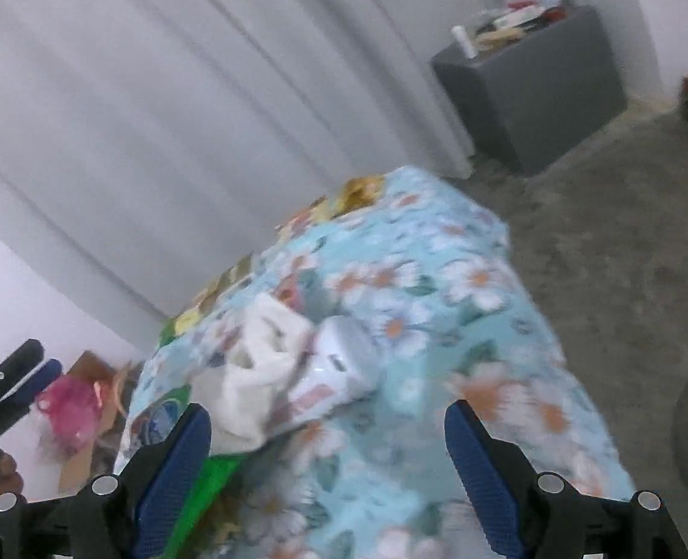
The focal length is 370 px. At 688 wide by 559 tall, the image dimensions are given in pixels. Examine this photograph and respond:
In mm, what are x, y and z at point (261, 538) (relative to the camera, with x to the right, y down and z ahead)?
(-53, 169, 197)

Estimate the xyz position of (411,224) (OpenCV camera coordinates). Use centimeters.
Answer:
(6.3, -5.2, 34.0)

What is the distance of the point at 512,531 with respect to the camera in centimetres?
5.8

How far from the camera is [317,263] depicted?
0.374 meters

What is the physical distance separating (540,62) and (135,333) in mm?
1491

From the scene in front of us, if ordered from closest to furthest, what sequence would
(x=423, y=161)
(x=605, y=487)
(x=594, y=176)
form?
(x=605, y=487) → (x=594, y=176) → (x=423, y=161)

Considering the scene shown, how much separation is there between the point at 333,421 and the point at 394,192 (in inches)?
10.42

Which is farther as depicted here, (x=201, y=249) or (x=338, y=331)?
(x=201, y=249)

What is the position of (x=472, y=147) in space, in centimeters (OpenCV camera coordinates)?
(41.4, -43.0, 109.9)

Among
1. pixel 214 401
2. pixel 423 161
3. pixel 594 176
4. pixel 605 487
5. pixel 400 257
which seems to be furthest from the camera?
pixel 423 161

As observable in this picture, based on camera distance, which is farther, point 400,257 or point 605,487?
point 400,257

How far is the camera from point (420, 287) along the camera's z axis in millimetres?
280

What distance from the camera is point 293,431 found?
0.244m

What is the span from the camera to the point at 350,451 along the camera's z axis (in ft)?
0.707

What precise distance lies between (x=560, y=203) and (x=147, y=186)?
3.765ft

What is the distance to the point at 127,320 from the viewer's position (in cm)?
111.8

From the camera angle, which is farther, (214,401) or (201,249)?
(201,249)

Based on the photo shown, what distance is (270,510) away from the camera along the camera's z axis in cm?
20.9

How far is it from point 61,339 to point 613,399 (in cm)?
147.9

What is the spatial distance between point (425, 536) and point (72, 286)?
1.230m

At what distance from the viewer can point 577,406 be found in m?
0.169

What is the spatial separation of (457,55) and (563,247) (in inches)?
23.11

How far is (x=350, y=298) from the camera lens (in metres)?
0.312
